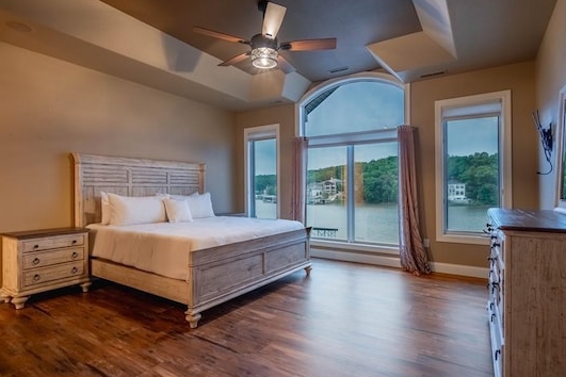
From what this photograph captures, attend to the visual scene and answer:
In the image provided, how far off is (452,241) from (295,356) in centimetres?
309

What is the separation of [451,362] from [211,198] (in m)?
4.50

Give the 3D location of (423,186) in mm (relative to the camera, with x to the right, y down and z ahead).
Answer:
(2013, -21, 4502)

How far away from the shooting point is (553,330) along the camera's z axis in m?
1.49

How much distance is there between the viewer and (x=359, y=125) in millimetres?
5124

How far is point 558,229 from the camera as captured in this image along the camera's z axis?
4.85 feet

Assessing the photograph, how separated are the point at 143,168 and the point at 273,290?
260cm

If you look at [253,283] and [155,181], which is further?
[155,181]

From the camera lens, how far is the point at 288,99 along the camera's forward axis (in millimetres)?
5350

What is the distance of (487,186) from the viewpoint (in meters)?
4.22

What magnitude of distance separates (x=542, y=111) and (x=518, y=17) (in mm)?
1111

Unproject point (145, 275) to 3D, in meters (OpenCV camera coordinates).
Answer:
(-1.37, 0.87, 3.08)

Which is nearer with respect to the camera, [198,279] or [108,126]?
[198,279]

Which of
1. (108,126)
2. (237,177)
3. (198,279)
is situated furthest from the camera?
(237,177)

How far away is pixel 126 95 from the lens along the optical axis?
4.41 m

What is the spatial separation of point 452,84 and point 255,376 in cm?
429

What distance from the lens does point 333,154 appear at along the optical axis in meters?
5.42

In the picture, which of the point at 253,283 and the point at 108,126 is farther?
the point at 108,126

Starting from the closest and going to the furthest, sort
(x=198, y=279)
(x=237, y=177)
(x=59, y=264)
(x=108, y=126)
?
1. (x=198, y=279)
2. (x=59, y=264)
3. (x=108, y=126)
4. (x=237, y=177)

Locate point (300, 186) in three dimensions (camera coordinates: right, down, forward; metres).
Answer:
(0.29, -0.03, 5.37)

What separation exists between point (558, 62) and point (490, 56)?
44.4 inches

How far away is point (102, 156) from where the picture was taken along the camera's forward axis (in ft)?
13.4

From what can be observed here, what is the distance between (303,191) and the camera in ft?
17.6
